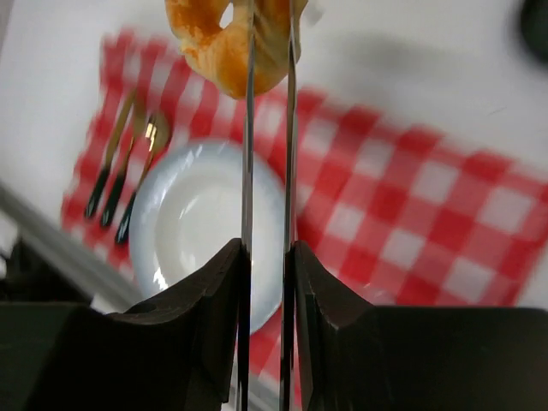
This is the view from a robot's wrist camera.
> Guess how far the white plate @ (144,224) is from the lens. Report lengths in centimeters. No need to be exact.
Around 39 centimeters.
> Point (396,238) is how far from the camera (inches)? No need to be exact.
It's 12 inches away.
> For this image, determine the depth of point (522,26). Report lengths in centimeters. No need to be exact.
About 27 centimeters.
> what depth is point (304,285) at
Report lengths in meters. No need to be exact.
About 0.09 meters.
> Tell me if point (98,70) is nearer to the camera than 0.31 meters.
No.
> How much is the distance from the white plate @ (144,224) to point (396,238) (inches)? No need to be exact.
Roughly 11 inches.
